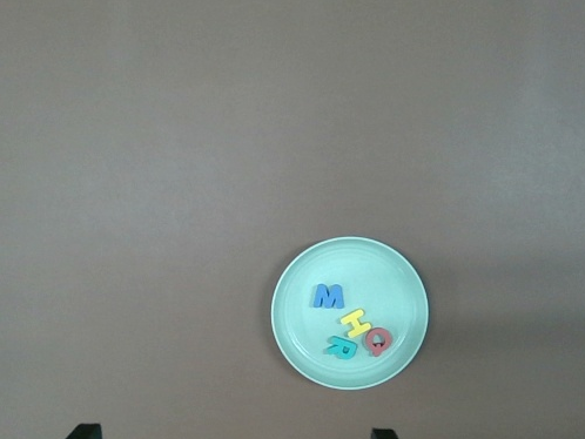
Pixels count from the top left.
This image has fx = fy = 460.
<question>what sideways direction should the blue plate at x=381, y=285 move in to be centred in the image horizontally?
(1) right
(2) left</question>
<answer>2</answer>
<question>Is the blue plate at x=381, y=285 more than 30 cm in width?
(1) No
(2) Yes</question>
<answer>1</answer>
